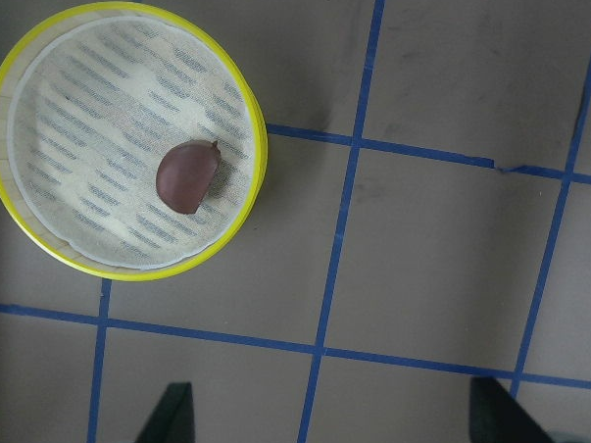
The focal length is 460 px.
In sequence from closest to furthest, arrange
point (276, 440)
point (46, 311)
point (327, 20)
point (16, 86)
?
point (16, 86)
point (327, 20)
point (46, 311)
point (276, 440)

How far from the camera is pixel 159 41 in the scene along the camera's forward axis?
0.38 metres

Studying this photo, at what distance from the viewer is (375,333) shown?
1.708 ft

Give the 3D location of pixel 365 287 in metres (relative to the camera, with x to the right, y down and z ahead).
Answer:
(0.078, 0.074, 0.511)

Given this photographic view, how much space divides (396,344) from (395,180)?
0.19 m

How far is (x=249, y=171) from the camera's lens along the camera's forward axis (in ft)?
1.31

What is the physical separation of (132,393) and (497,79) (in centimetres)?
53.0

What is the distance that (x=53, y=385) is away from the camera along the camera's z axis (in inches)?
20.33

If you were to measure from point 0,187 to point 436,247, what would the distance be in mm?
424

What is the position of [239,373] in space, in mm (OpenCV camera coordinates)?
(-64, 175, 522)

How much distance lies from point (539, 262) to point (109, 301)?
0.48 m

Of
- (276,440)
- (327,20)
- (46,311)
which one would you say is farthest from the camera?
(276,440)

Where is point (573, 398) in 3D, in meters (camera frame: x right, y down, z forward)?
(0.333, 0.212, 0.543)

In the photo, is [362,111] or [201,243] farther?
[362,111]

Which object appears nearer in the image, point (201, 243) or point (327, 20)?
point (201, 243)

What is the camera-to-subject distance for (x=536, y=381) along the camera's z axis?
1.763 ft

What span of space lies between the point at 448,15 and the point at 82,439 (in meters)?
0.62

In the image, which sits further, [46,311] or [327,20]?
[46,311]

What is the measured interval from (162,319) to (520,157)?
43.2 centimetres

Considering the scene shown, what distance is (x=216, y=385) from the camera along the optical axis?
20.62 inches

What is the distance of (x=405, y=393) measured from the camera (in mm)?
534

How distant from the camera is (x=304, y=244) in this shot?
50.1 cm

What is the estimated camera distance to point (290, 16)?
1.520 feet
